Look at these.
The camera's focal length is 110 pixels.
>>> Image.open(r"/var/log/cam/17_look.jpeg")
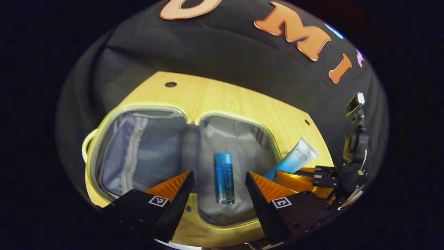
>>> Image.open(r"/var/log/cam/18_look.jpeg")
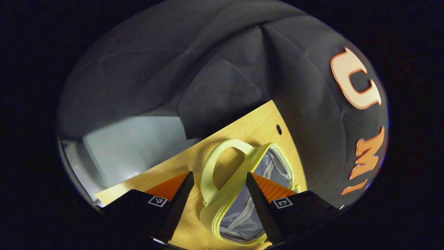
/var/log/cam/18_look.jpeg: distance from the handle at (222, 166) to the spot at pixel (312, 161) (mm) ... 712
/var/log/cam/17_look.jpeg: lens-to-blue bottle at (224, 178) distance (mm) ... 210
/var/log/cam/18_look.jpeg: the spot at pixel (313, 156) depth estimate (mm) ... 518
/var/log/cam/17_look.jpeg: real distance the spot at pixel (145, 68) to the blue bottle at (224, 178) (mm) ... 679
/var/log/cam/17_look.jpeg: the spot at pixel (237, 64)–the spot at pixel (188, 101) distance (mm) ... 303
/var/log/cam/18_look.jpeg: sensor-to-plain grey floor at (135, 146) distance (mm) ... 608
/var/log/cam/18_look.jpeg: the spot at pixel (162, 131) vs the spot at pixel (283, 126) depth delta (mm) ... 191
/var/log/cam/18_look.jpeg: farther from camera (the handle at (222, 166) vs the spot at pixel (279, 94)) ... spot at pixel (279, 94)
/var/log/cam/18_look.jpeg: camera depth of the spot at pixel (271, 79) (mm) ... 512
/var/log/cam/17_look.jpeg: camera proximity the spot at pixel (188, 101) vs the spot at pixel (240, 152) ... spot at pixel (240, 152)
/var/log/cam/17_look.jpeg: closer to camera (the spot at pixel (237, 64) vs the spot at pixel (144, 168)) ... spot at pixel (144, 168)
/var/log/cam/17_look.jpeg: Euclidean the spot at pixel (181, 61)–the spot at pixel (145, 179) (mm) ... 544
